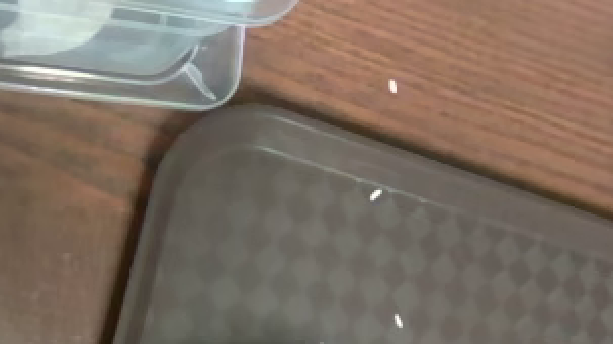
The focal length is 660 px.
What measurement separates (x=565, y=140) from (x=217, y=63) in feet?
0.657

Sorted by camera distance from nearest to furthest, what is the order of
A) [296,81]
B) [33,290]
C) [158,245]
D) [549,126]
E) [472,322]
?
[33,290] → [158,245] → [296,81] → [472,322] → [549,126]

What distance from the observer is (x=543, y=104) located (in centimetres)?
37.5

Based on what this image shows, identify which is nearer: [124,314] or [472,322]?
[124,314]

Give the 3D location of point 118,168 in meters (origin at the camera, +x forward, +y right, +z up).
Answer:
(0.266, -0.079, 0.001)

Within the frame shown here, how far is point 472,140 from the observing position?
350mm

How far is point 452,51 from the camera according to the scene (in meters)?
0.353

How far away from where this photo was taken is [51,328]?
0.245 meters

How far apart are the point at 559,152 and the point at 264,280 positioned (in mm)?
184

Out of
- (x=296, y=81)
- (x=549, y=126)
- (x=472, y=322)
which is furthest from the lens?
(x=549, y=126)

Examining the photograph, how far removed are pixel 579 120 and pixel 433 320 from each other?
0.476 ft

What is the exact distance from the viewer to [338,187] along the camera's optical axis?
1.013ft

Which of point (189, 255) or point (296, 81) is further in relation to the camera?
point (296, 81)

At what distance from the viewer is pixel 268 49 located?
0.305m

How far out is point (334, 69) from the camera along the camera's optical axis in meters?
0.320

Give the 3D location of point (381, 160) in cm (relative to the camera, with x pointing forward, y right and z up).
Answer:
(31.7, 3.3, 0.5)

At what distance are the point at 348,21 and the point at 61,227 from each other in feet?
0.553

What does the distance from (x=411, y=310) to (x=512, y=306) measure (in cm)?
5.9

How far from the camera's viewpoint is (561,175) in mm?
374

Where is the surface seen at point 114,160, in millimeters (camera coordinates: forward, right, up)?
(265, -80, 5)

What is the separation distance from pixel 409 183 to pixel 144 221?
0.427 feet

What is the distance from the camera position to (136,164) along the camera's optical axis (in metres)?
0.269
